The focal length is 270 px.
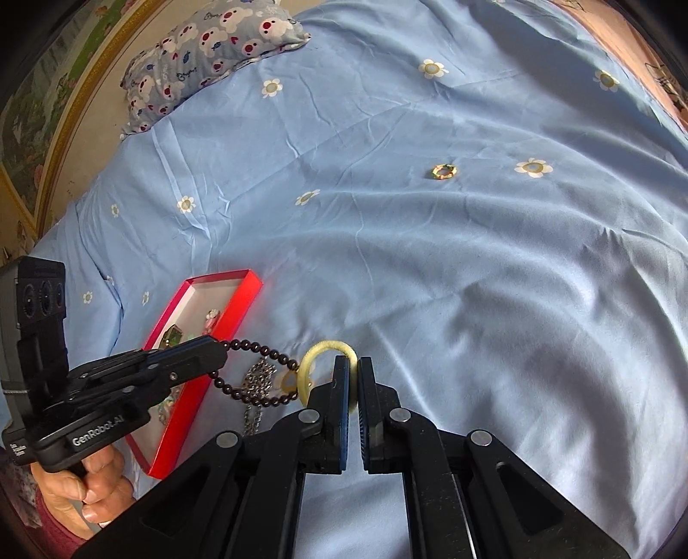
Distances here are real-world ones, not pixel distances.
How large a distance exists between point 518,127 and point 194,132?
25.69 inches

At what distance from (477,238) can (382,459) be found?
180 millimetres

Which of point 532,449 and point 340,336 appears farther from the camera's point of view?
point 340,336

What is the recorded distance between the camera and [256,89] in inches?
16.16

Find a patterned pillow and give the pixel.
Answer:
(210, 52)

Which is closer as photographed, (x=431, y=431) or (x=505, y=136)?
(x=431, y=431)

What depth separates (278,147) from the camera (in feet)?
1.490

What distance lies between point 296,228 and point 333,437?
31.6 cm

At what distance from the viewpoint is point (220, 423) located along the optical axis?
0.204m

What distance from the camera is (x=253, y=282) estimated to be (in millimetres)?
318

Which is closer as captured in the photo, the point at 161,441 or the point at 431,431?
the point at 431,431

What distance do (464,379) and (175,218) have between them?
2.164ft

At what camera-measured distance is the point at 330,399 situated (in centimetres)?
8.9

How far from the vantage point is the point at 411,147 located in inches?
13.63

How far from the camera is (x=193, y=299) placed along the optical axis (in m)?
0.414

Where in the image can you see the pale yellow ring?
(320,357)

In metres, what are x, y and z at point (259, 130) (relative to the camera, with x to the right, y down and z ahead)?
(-0.187, -0.343, 0.451)

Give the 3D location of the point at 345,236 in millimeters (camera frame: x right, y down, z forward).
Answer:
(-4, -60, 266)

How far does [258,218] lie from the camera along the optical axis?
1.506 feet
